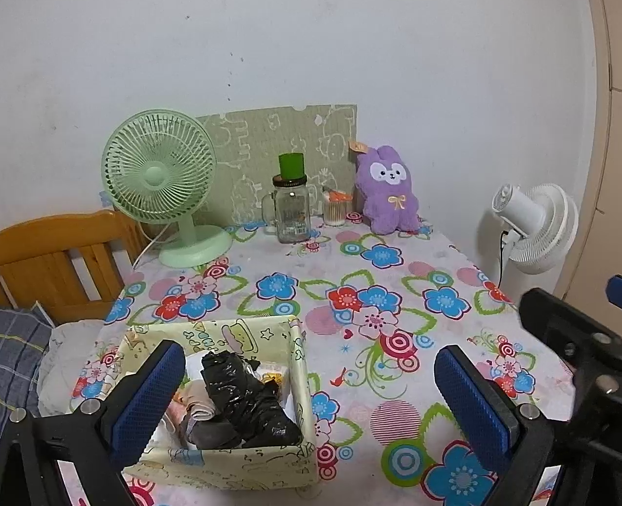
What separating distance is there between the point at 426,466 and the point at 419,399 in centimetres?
8.6

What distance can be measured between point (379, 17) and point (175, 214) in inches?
25.42

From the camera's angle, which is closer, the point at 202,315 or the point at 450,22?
the point at 202,315

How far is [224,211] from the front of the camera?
72.8 centimetres

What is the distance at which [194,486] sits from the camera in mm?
204

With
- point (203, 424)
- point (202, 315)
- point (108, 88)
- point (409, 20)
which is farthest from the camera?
point (409, 20)

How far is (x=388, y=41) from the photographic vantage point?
0.582 meters

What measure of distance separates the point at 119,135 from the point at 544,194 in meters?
1.053

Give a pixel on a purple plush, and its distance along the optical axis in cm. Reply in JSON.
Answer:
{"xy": [388, 194], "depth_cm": 64.4}

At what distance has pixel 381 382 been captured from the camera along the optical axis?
32.9 centimetres

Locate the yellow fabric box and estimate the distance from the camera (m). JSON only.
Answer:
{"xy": [226, 458], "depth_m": 0.169}

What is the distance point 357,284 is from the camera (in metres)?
0.505

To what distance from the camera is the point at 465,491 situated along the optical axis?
19.3 centimetres

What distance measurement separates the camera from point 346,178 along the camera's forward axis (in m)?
0.743

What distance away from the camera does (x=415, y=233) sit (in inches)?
26.06

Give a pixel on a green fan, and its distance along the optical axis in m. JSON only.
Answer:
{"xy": [157, 174], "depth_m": 0.436}

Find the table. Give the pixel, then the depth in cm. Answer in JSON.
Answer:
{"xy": [403, 321], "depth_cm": 41.6}

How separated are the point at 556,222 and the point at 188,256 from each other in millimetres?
924

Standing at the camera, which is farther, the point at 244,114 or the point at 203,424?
the point at 244,114

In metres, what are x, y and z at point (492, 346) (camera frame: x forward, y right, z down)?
(0.354, 0.255, 0.130)

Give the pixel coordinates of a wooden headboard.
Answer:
[45, 258]

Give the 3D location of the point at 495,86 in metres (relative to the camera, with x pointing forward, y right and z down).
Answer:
(0.662, 0.543, -0.491)

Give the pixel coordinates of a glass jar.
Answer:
(289, 214)
